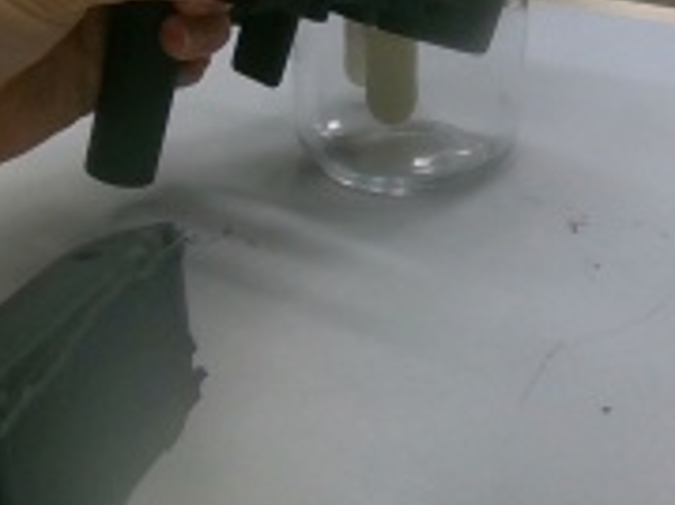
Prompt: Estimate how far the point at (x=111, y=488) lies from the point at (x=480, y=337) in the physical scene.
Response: ~16 centimeters

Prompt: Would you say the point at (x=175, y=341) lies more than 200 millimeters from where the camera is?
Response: Nope

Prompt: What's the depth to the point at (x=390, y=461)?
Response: ~19 centimeters

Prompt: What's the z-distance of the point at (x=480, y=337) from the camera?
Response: ~22 centimeters

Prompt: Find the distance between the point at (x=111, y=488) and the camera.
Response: ~8 centimeters

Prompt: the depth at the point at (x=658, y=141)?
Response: ~31 centimeters

